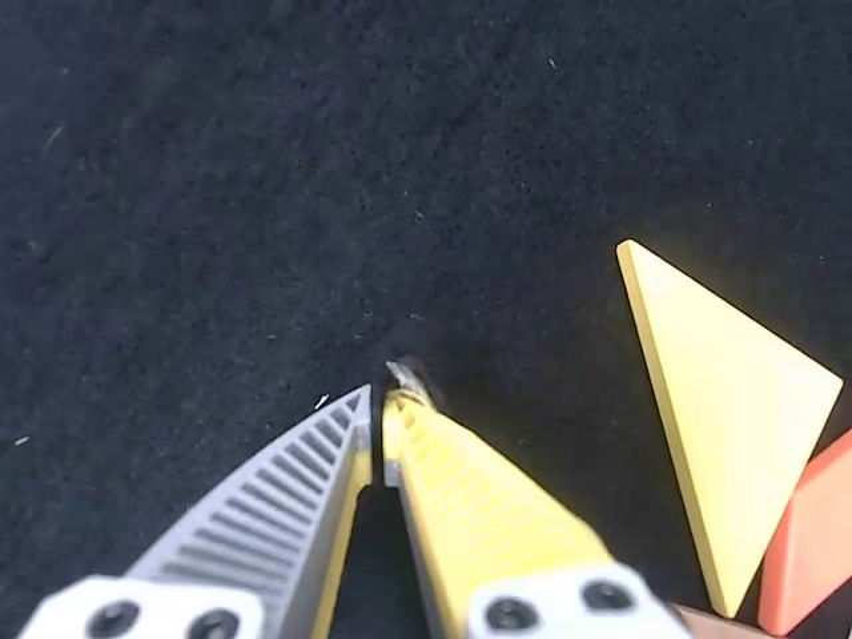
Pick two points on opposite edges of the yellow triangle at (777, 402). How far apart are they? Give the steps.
Real span: about 4.8 cm
Edge pixels: (664, 433), (841, 385)
Span in pixels = sqrt((841 - 664)^2 + (433 - 385)^2) = 183 px
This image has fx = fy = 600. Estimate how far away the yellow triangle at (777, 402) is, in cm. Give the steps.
Depth = focal length * real span / span in pixels = 600 * 4.8 / 183 = 15.7 cm
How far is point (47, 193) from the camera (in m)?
0.14
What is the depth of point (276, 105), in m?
0.15
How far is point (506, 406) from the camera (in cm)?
15.1
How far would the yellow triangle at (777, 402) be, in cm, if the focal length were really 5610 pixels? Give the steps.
Depth = focal length * real span / span in pixels = 5610 * 4.8 / 183 = 147.1 cm
